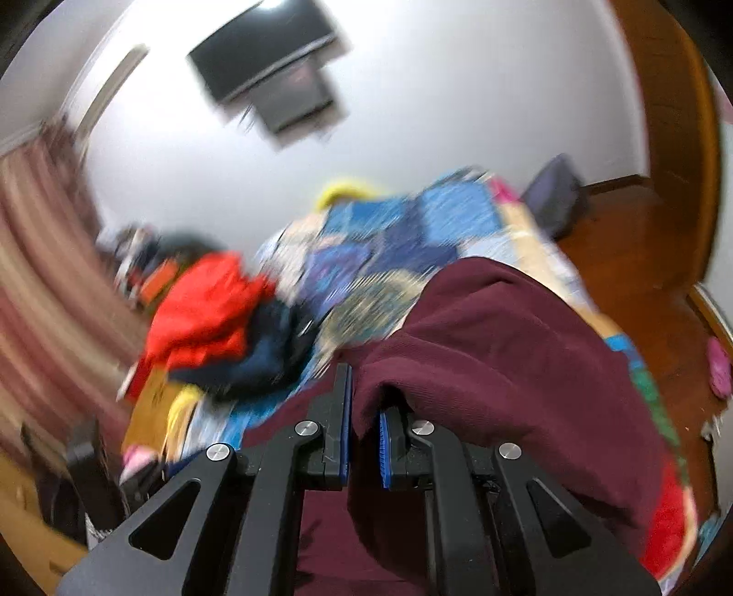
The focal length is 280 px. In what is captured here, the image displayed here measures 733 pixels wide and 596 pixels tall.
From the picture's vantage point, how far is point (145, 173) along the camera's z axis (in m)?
1.346

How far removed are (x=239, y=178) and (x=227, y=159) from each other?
142 millimetres

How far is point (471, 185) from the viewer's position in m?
0.695

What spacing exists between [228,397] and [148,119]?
1.788 metres

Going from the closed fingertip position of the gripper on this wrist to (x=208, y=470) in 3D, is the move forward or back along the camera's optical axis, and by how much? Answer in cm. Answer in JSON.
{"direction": "back", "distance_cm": 7.4}

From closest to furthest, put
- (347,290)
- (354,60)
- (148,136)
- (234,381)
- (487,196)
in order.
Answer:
(234,381) < (347,290) < (487,196) < (354,60) < (148,136)

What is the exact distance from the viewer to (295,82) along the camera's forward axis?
102.0 centimetres

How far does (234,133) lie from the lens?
1245 millimetres

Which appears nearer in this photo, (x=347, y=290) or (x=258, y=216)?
(x=347, y=290)

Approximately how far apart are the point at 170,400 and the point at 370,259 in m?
0.773

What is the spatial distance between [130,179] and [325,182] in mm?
1445

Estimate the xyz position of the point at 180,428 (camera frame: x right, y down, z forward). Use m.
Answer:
(-0.405, 0.283, 0.508)

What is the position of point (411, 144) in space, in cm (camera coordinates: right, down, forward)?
(27.6, -83.1, 127.9)

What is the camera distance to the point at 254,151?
52.08 inches

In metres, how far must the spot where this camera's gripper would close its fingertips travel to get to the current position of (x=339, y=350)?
0.287

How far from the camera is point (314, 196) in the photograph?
1.506 meters

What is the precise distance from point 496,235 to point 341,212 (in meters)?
0.478

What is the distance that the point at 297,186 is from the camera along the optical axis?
1466mm

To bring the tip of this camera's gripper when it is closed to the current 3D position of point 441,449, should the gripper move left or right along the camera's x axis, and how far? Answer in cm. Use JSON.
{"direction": "right", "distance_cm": 2.1}

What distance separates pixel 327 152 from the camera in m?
1.337

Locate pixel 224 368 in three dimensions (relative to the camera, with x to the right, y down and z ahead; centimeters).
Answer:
(-23.6, 11.2, 45.0)

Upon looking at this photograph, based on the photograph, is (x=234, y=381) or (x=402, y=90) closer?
(x=234, y=381)

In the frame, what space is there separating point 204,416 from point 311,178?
130.6 centimetres

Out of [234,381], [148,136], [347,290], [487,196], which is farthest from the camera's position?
[148,136]

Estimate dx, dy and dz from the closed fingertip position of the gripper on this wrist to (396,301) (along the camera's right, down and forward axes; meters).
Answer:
(0.059, -0.042, 0.311)

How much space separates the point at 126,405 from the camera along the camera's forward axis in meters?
0.910

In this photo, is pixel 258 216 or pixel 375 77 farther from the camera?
pixel 258 216
